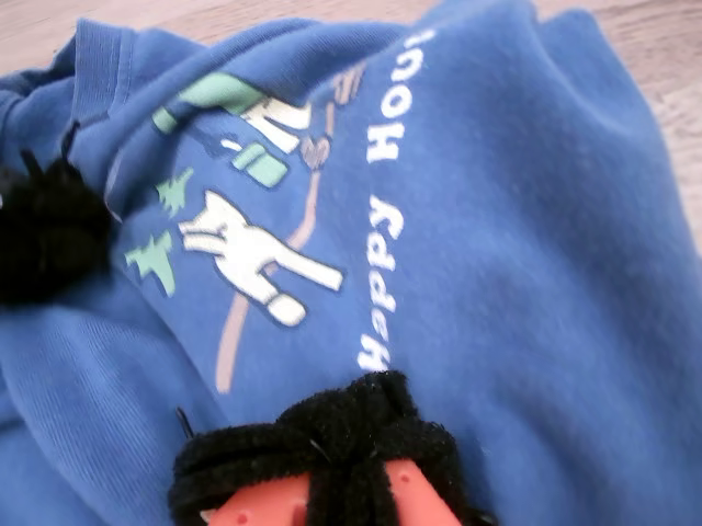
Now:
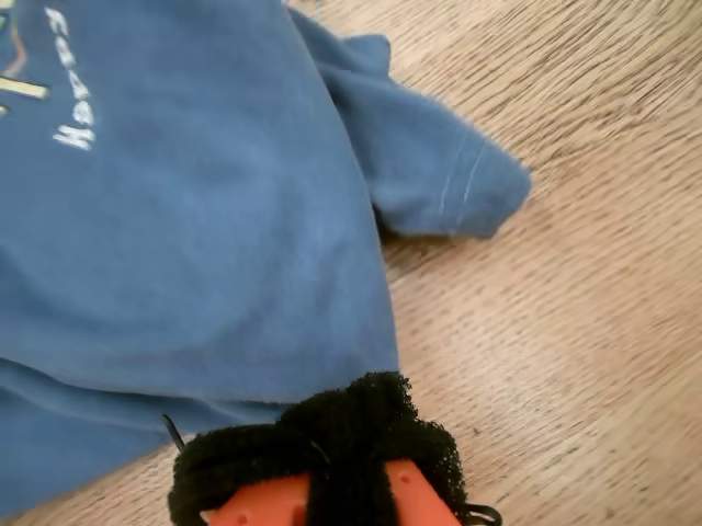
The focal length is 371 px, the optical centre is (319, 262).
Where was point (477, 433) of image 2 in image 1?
out of view
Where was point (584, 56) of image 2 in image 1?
out of view
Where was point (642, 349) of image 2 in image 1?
out of view
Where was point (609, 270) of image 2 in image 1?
out of view
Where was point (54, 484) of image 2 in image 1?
out of view
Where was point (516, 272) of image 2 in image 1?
out of view
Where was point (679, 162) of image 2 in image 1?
out of view
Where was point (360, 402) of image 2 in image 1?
on the gripper
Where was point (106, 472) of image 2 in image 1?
out of view
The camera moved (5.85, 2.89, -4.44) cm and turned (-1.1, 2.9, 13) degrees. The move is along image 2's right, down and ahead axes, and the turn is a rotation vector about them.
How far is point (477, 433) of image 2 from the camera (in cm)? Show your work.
Match in image 1: out of view, so can't triangulate
Depth by eye ~ 12.7 cm
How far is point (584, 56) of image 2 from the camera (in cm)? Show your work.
Match in image 1: out of view, so can't triangulate
Depth by eye ~ 14.6 cm
